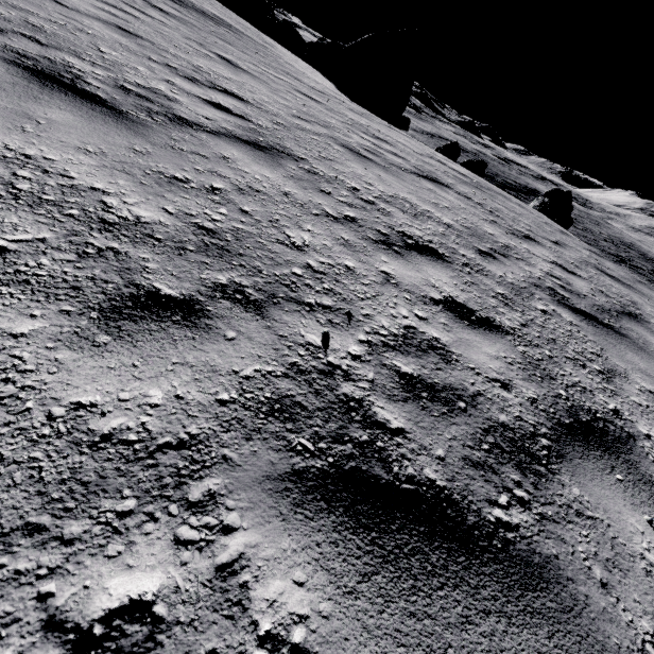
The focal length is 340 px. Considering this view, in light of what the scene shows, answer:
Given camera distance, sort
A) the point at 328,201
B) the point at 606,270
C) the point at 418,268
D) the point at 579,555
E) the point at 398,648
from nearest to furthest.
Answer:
the point at 398,648 < the point at 579,555 < the point at 418,268 < the point at 328,201 < the point at 606,270

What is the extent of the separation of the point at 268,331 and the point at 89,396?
789 millimetres

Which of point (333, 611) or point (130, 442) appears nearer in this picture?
point (333, 611)

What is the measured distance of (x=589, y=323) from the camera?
13.1 feet

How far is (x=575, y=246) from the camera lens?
8028 mm

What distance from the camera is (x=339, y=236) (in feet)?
9.70

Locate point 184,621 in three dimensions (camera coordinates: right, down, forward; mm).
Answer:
(-350, 722, 837)

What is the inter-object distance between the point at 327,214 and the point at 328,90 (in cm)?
1158

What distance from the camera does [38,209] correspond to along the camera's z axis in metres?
1.70

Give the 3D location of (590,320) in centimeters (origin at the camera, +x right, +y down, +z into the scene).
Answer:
(321, -9, 410)

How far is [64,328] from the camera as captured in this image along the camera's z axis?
1.28 m

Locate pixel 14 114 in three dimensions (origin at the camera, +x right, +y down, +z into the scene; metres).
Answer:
(-2.08, -1.42, 2.28)

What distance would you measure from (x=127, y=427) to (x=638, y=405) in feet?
12.2

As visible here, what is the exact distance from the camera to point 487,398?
2055 millimetres

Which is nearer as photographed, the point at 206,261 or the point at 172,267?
the point at 172,267

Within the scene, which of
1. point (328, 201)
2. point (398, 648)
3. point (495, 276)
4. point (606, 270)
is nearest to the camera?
point (398, 648)

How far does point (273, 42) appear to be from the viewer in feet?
69.1

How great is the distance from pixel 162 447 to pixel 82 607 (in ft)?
1.36

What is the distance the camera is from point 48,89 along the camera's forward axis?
2.76m

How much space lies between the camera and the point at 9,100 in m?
2.38

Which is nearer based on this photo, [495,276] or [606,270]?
[495,276]

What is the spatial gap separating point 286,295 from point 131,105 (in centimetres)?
282

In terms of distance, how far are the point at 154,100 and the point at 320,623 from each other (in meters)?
4.60
